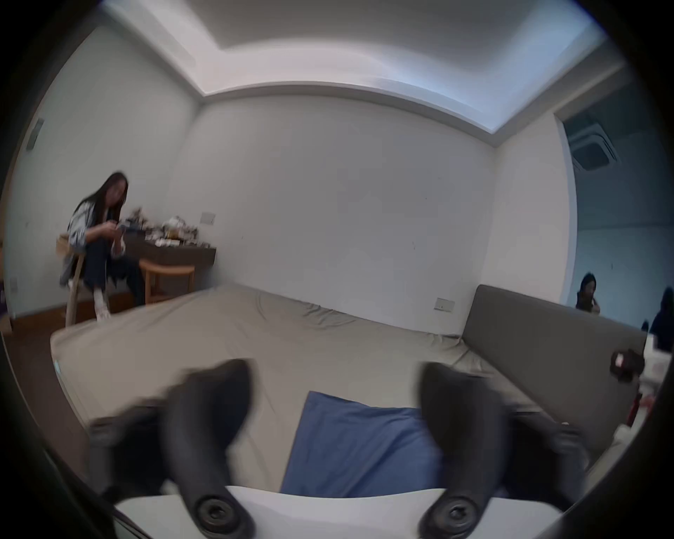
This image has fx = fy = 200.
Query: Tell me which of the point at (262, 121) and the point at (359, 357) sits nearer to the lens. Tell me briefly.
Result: The point at (359, 357) is nearer the lens.
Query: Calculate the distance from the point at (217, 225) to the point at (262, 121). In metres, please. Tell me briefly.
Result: Somewhere around 1.10m.
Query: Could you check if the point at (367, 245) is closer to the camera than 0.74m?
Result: no
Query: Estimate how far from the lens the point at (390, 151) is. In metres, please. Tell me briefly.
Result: 1.45m from the camera.
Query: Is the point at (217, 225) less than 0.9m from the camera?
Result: no
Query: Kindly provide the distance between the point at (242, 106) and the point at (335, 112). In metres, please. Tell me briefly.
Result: Roughly 1.06m.
